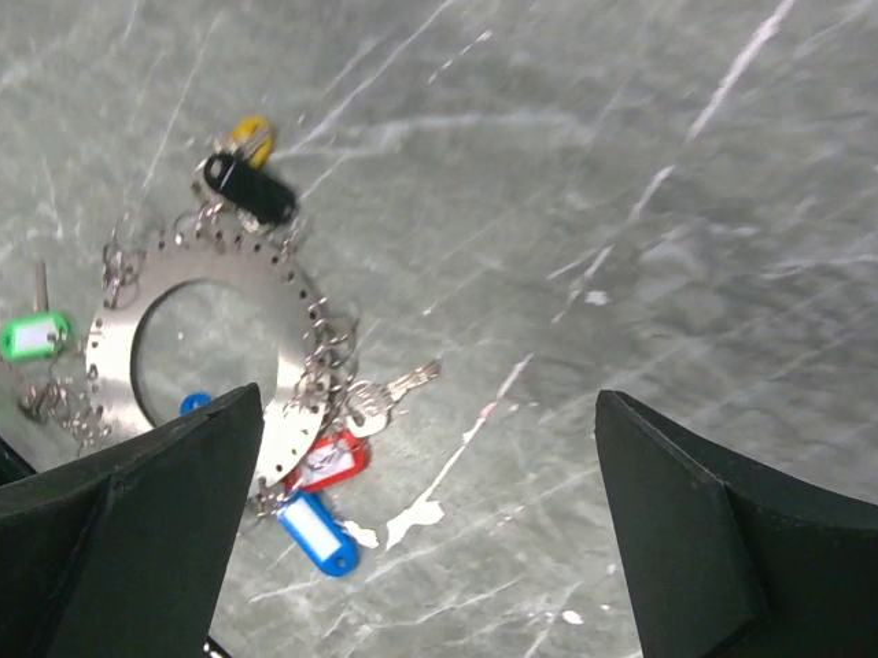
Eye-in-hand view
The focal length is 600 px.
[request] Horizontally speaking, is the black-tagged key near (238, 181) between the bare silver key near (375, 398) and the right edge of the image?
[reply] no
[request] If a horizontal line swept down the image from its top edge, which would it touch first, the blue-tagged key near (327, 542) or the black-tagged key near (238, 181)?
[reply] the black-tagged key
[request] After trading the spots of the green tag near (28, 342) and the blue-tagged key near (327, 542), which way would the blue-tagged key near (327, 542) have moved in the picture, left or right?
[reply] left
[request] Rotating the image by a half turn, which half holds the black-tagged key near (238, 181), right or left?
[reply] right
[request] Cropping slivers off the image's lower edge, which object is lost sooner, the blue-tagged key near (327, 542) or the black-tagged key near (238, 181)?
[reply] the blue-tagged key
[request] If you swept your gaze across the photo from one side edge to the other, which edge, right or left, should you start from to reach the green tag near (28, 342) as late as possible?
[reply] right
